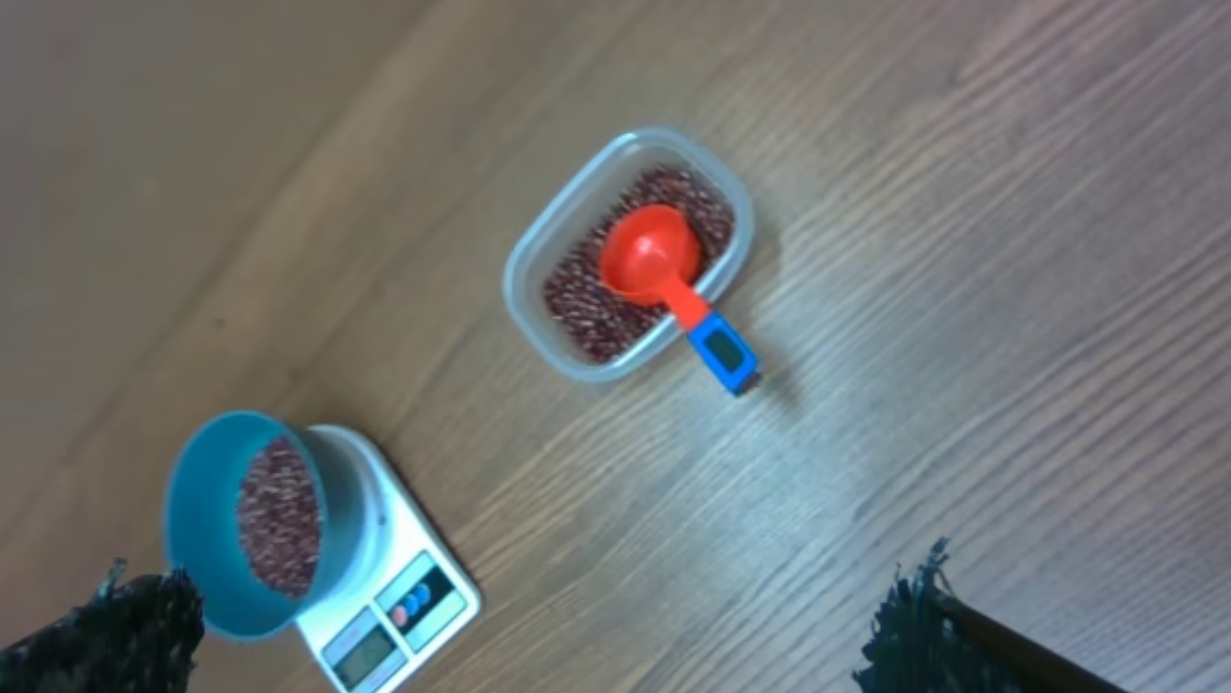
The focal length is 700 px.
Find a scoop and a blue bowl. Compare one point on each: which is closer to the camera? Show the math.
Scoop: at (651, 252), depth: about 45.1 cm
Blue bowl: at (250, 610), depth: about 54.0 cm
Depths: 45.1 < 54.0
Closer to the camera: scoop
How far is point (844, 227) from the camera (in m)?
0.45
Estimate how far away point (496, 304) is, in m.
0.56
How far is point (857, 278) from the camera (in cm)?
44.6
